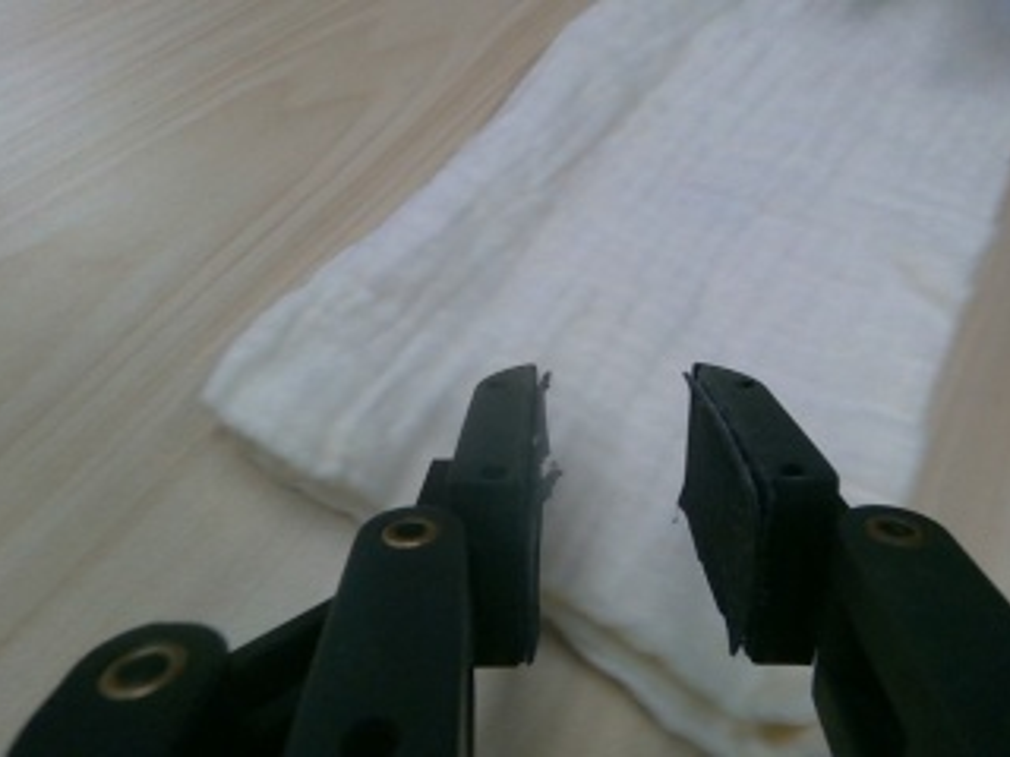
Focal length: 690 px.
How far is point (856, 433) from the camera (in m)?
0.161
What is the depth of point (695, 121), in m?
0.213
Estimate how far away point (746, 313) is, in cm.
17.5
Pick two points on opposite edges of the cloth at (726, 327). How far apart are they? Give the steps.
Actual span ~ 14.2 cm
Edges: (400, 211), (927, 399)
Span in pixels = sqrt((927 - 400)**2 + (399 - 211)**2) = 560 px
